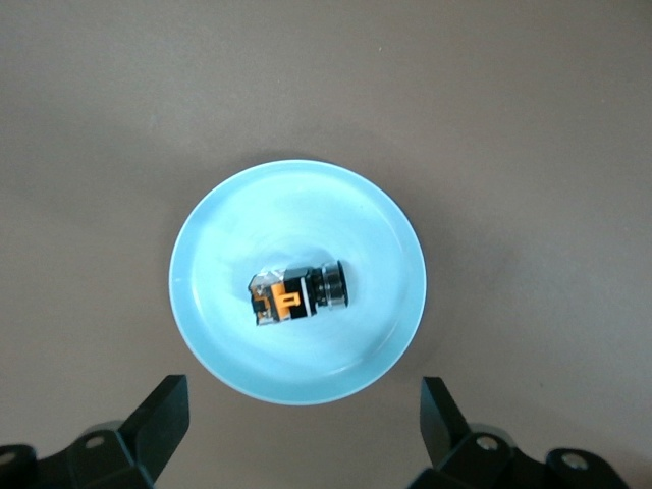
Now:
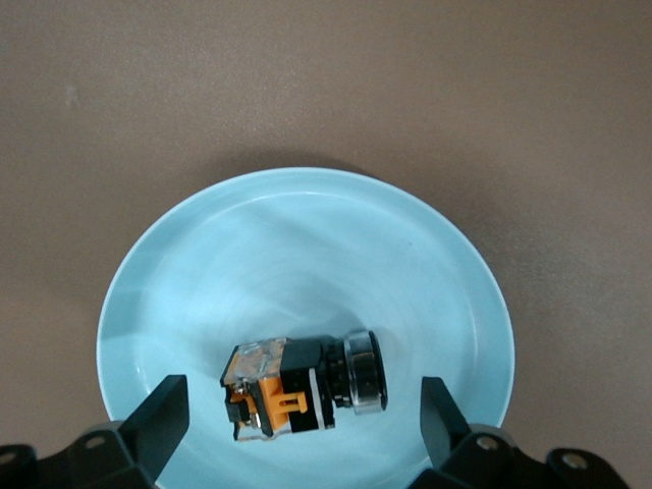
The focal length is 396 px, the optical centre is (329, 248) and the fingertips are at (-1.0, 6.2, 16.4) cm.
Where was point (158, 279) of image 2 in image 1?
[206, 232]
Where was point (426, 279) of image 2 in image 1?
[372, 229]
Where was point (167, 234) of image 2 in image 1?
[212, 203]
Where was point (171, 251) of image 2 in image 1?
[214, 213]
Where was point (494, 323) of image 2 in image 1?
[414, 258]
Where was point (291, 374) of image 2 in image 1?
[290, 282]
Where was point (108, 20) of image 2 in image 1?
[177, 76]
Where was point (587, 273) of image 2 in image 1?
[473, 224]
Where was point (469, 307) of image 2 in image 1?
[399, 247]
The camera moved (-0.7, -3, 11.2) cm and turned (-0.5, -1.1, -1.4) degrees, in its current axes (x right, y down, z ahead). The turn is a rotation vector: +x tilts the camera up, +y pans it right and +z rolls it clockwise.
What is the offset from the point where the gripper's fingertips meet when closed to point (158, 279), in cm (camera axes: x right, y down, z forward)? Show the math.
In image 1: (206, 232)
Lens distortion: small
Corrected for the turn = (206, 232) rotated by (0.5, 1.1, 1.4) degrees = (215, 226)
Parallax in x = 215 - 158 = 57 px
Pixels from centre = 215 - 329 = -114 px
Depth = (focal length * move right - pixels from centre * move ahead) / parallax = (396 * (-0.7) - (-114) * 11.2) / 57 = (-277.2 - (-1276.8)) / 57 = 999.6 / 57 = 17.5 cm
Right of the camera = (x - centre x) * depth / focal length = (158 - 329) * 17.5 / 396 = -7.6 cm
Down from the camera = (y - centre y) * depth / focal length = (279 - 248) * 17.5 / 396 = 1.4 cm
From the fingertips = (right, down, depth) - fingertips = (-7.6, 1.4, 17.5) - (-1.0, 6.2, 16.4) = (-6.6, -4.8, 1.1) cm
Between the fingers? no
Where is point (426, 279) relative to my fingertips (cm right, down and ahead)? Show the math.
In image 1: (372, 229)
Lens distortion: small
Corrected for the turn = (372, 229) rotated by (0.5, 1.1, 1.4) degrees = (380, 227)
Parallax in y = 227 - 279 = -52 px
Pixels from centre = 227 - 248 = -21 px
Depth = (focal length * move down - pixels from centre * move ahead) / parallax = (396 * (-3) - (-21) * 11.2) / (-52) = (-1188 - (-235.2)) / (-52) = -952.8 / (-52) = 18.3 cm
Right of the camera = (x - centre x) * depth / focal length = (426 - 329) * 18.3 / 396 = 4.5 cm
Down from the camera = (y - centre y) * depth / focal length = (279 - 248) * 18.3 / 396 = 1.4 cm
From the fingertips = (right, down, depth) - fingertips = (4.5, 1.4, 18.3) - (-1.0, 6.2, 16.4) = (5.5, -4.8, 1.9) cm
Between the fingers? no
